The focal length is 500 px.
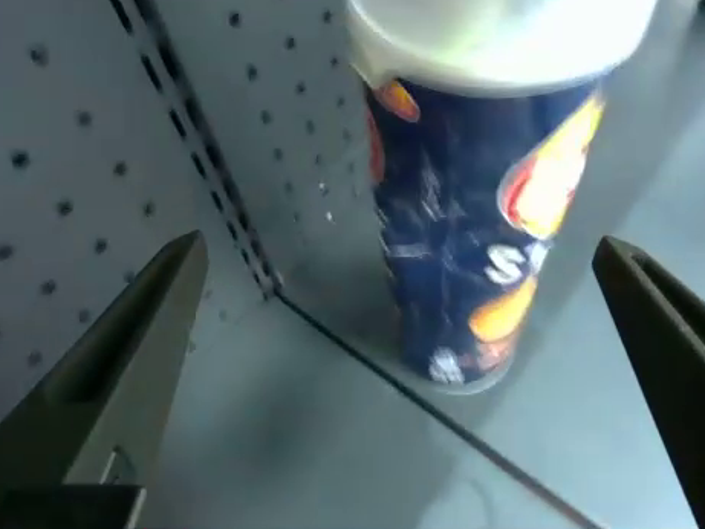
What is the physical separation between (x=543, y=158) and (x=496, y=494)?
186 millimetres

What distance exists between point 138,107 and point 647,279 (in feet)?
0.64

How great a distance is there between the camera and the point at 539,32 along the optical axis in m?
0.11

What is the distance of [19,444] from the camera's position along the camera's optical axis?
0.229 feet

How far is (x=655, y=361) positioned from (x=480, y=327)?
110 millimetres

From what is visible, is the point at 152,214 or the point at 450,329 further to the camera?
the point at 152,214

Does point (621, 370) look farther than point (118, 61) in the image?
Yes

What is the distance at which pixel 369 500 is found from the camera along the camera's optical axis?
253mm

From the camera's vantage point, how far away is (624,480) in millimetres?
240

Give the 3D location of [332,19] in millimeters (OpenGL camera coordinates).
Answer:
(-10, 129, -265)

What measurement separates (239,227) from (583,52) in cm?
21.1

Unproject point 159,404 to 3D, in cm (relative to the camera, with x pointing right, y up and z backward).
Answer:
(-3.7, -2.7, -9.7)

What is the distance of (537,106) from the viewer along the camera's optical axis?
112 millimetres

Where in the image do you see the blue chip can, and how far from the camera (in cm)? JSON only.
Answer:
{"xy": [480, 219], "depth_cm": 14.8}

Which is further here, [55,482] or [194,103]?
[194,103]

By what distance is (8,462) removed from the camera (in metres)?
0.07

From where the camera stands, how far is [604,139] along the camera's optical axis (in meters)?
0.37

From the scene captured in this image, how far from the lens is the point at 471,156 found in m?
0.13
